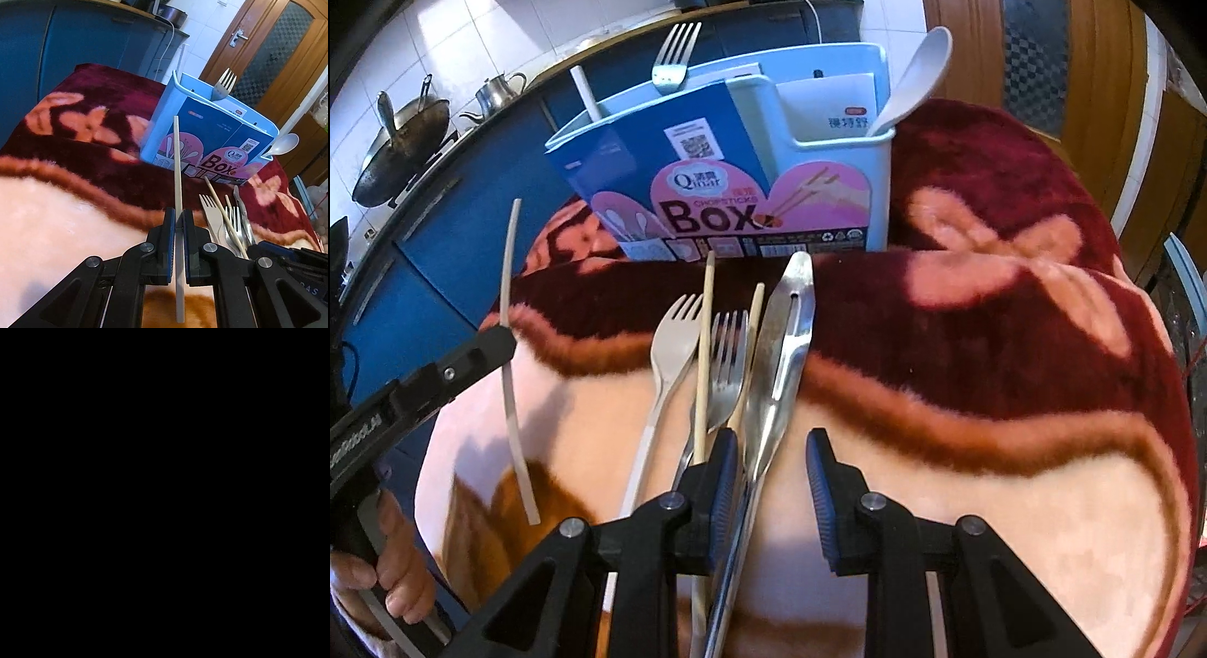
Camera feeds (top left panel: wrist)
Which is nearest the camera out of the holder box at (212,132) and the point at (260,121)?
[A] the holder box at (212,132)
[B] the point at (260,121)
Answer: [A]
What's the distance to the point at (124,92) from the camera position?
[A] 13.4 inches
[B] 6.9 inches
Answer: [A]
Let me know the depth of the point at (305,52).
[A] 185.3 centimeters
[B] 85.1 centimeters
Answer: [B]
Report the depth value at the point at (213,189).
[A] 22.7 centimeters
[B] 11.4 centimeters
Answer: [A]
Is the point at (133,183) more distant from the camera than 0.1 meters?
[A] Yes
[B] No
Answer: [A]
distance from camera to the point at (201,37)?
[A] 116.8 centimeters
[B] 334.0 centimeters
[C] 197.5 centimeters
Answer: [A]
